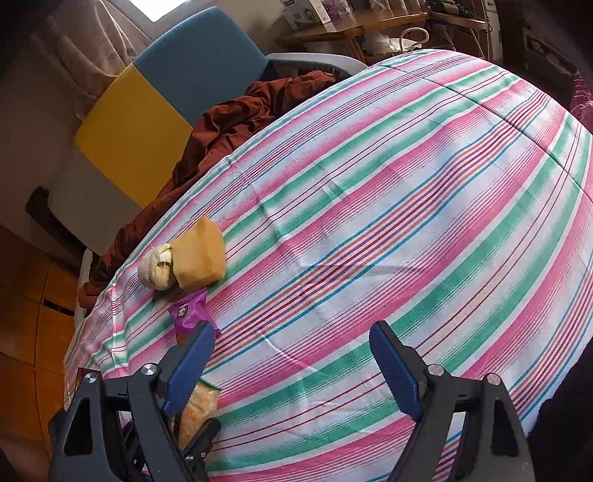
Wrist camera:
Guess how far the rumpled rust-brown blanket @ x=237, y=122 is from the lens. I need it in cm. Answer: about 43.0 centimetres
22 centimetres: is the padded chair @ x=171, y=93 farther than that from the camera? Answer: yep
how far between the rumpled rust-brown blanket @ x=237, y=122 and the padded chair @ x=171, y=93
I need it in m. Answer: about 0.417 metres
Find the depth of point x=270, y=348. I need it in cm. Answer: about 18.1 centimetres
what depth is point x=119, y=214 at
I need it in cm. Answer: about 84.1 centimetres
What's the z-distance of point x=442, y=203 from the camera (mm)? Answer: about 160 millimetres
